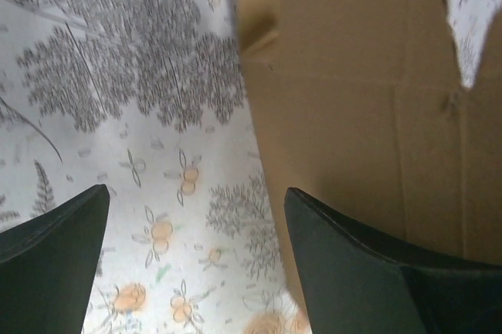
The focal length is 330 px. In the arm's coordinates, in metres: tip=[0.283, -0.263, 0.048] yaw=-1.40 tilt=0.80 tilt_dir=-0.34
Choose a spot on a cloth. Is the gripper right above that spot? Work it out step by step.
Cloth: pixel (59, 87)
Where the gripper would land: (164, 171)
Gap right in the picture ≈ -0.052 m
Gap up in the picture ≈ 0.046 m
Picture right, in the arm's axes = (cos(yaw), sin(yaw)) = (cos(-1.40), sin(-1.40)) = (0.170, -0.985)
Picture up, in the arm's axes = (-sin(yaw), cos(yaw)) = (0.985, 0.170)
Move = gap right * picture right + gap up * picture up = -0.052 * (0.170, -0.985) + 0.046 * (0.985, 0.170) = (0.036, 0.059) m
Goal = tip + move = (0.283, -0.263) + (0.036, 0.059) = (0.319, -0.204) m
Distance to move = sqrt(0.036^2 + 0.059^2) = 0.069 m
Lined up (within 0.02 m)? 0.069 >= 0.02, so no
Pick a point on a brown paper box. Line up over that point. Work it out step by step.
Brown paper box: pixel (402, 146)
Where the gripper would land: (164, 171)
Gap right in the picture ≈ 0.035 m
Gap up in the picture ≈ 0.030 m
Picture right, in the arm's axes = (cos(yaw), sin(yaw)) = (cos(-1.40), sin(-1.40)) = (0.170, -0.985)
Picture up, in the arm's axes = (-sin(yaw), cos(yaw)) = (0.985, 0.170)
Move = gap right * picture right + gap up * picture up = 0.035 * (0.170, -0.985) + 0.030 * (0.985, 0.170) = (0.036, -0.029) m
Goal = tip + move = (0.283, -0.263) + (0.036, -0.029) = (0.319, -0.292) m
Distance to move = sqrt(0.036^2 + (-0.029)^2) = 0.046 m
Lined up to begin with (within 0.02 m)? 0.046 >= 0.02, so no
